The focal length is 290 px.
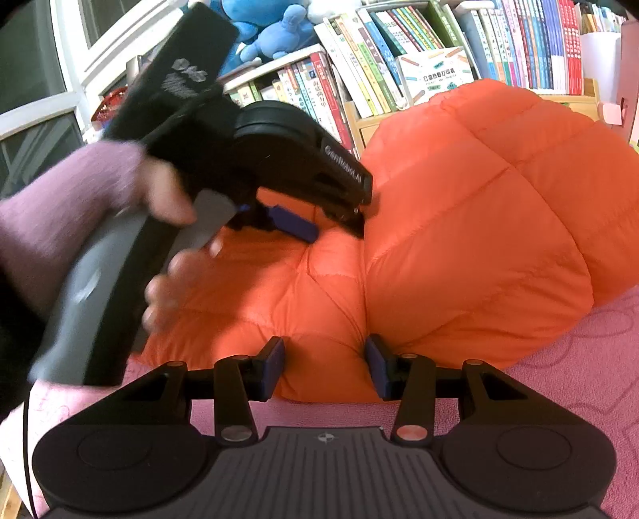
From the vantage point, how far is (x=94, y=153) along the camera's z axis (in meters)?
0.08

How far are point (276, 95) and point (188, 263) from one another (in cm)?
45.1

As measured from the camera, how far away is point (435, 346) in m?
0.12

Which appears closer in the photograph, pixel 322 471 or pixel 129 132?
pixel 322 471

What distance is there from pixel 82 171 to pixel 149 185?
3.0 cm

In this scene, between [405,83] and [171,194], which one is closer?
[171,194]

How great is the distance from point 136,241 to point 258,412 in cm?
11.0

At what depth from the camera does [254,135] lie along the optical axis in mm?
113

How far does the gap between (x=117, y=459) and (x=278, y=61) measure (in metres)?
0.53

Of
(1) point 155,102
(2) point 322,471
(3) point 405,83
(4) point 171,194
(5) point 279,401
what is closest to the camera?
(2) point 322,471

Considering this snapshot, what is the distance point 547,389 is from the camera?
0.10 metres

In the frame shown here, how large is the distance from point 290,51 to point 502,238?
1.599ft

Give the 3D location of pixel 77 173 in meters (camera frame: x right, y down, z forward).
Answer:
(-0.092, -0.037, 0.077)

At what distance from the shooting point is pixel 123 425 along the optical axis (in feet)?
0.16

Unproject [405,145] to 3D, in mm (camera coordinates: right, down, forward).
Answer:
(55, -89, 187)

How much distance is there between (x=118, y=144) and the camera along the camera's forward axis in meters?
0.09

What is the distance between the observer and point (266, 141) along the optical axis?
0.386 feet

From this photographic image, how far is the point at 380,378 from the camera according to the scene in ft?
0.32

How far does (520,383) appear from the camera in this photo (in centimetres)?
6.8

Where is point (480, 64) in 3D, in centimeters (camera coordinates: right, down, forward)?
(25.9, -35.2, 35.6)

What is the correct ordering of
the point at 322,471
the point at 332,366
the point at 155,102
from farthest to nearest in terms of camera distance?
the point at 332,366 → the point at 155,102 → the point at 322,471

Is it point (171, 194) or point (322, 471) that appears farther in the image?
point (171, 194)

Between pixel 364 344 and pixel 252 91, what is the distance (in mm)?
491
